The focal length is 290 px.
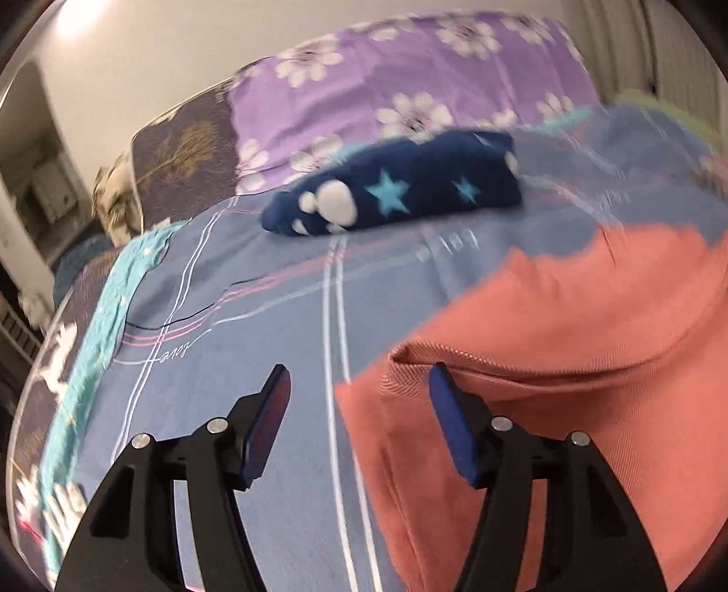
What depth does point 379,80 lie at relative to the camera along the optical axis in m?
0.736

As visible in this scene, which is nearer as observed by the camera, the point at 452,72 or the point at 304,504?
the point at 304,504

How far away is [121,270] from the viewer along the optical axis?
466mm

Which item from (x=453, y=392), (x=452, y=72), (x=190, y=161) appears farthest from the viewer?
(x=190, y=161)

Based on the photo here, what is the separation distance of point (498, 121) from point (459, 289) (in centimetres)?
83.8

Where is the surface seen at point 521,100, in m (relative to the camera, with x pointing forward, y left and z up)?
(0.711, -0.554, 0.684)

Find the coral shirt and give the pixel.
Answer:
(573, 366)

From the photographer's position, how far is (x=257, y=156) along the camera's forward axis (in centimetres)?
81.5

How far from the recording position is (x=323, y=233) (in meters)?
0.416

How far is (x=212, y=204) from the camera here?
848 millimetres

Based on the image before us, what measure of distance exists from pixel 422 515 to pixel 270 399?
99 mm

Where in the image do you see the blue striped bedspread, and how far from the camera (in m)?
[254,319], 0.282 m

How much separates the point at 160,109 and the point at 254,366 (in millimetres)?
1274

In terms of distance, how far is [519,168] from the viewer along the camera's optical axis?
0.453 m

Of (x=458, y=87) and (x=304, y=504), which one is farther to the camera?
(x=458, y=87)

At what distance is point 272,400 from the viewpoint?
0.306 ft

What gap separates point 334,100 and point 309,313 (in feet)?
2.686

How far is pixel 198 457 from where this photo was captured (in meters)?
0.062

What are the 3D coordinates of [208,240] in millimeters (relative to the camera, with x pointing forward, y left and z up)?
(508, 313, 112)
